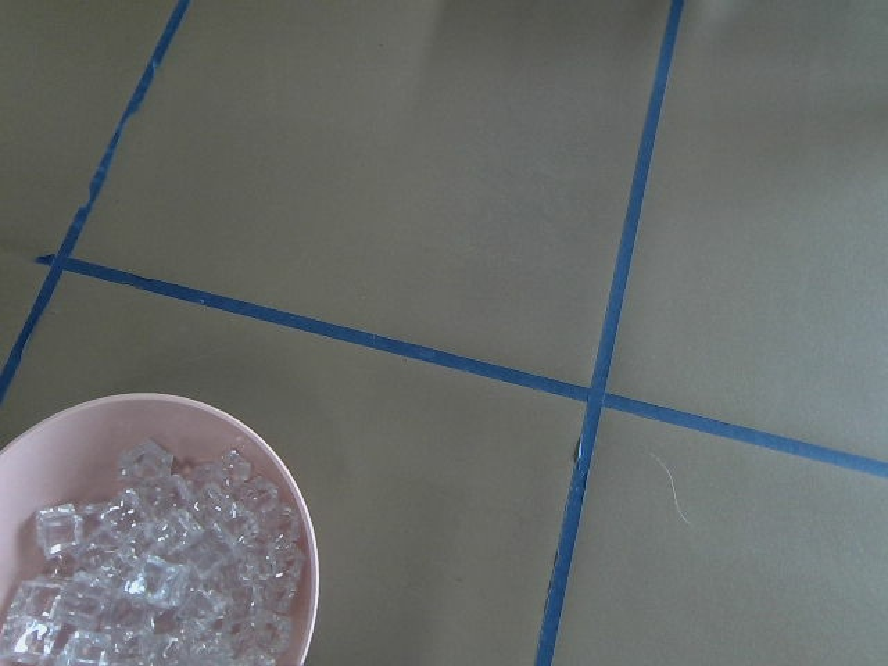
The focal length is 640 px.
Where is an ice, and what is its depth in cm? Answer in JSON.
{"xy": [60, 526], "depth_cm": 37.8}
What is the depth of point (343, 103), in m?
0.51
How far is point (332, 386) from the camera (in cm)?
44.7
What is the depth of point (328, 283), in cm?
46.8
